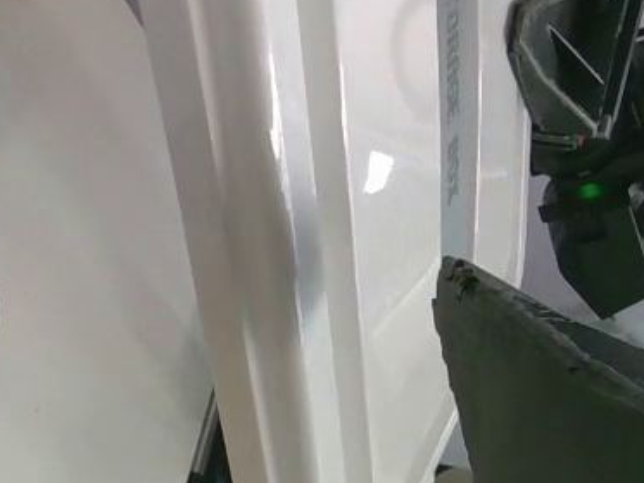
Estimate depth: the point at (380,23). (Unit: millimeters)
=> 178
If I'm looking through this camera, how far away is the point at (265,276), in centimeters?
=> 14.2
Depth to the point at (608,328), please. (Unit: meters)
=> 0.459
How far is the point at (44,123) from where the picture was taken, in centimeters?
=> 48.0
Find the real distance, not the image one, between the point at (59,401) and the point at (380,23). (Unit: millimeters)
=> 329
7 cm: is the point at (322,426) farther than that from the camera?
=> yes
